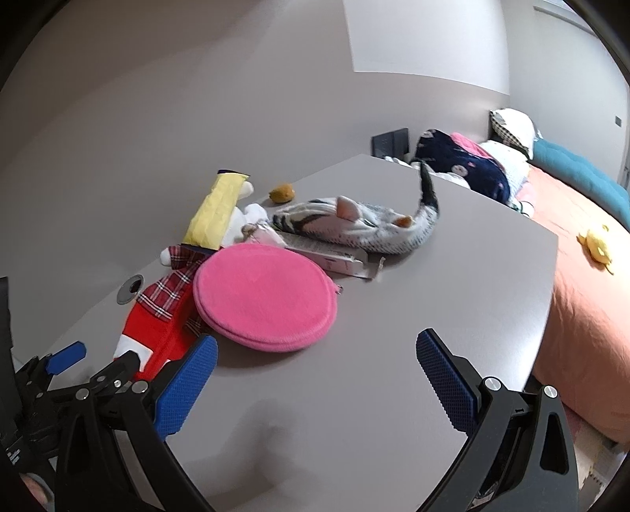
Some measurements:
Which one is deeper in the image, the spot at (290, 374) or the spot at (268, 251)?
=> The spot at (268, 251) is more distant.
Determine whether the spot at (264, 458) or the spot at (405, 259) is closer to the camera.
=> Going with the spot at (264, 458).
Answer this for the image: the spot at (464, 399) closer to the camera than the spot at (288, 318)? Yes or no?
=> Yes
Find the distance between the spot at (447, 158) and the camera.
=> Its depth is about 545 mm.
